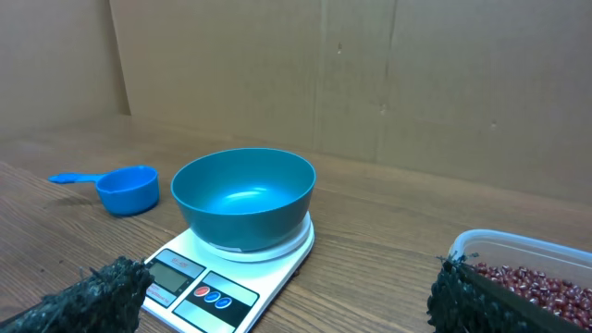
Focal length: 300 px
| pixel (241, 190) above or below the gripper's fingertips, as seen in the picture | above |
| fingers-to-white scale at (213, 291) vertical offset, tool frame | down: 17.2 centimeters |
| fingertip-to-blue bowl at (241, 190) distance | 34.5 centimeters |
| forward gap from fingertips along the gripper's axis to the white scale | 15.0 centimeters |
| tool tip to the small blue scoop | 42.4 centimeters |
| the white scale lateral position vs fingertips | left: 8.2 centimeters |
